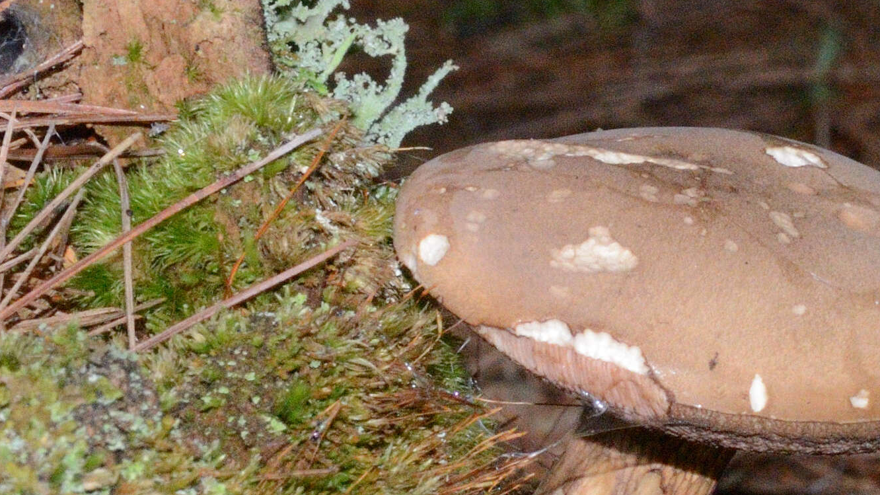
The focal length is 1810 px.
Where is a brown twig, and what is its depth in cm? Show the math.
Pixel: (245, 294)
Edges: (137, 348), (353, 240)
Size in pixels = √((353 − 137)² + (348 − 240)²) = 241 px
Physical size ≈ 4.0 cm
Distance from the camera = focal length × physical size ÷ size in pixels = 1810 × 4.0 ÷ 241 = 30.0 cm
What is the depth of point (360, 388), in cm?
29.6
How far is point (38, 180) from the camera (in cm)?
31.3
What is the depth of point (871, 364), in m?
0.280
